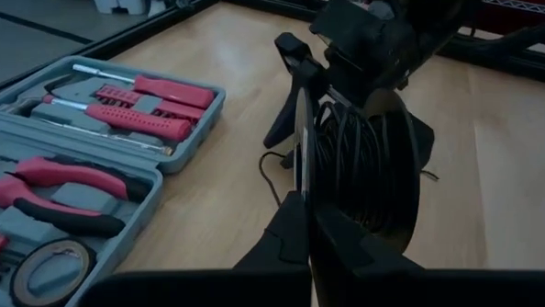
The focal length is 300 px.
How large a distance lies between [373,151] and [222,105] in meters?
0.225

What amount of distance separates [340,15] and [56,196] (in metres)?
0.253

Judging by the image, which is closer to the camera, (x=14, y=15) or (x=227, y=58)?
(x=227, y=58)

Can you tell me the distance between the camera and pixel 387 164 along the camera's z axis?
0.404ft

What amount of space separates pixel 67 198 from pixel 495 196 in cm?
37.6

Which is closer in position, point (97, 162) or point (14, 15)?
point (97, 162)

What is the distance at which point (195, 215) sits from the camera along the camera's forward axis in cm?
24.3

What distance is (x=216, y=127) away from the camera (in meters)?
0.322

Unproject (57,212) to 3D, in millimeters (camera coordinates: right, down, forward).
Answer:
(-149, 41, 208)

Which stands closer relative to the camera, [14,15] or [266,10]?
[266,10]

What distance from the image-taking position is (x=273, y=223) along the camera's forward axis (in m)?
0.079

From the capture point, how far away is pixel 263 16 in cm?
55.9

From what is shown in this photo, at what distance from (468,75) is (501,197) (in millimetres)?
252

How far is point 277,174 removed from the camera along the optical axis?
0.281 m

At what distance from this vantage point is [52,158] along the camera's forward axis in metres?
0.250

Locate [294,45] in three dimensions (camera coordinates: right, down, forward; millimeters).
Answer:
(21, -105, 289)

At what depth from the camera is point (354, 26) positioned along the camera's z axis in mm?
213
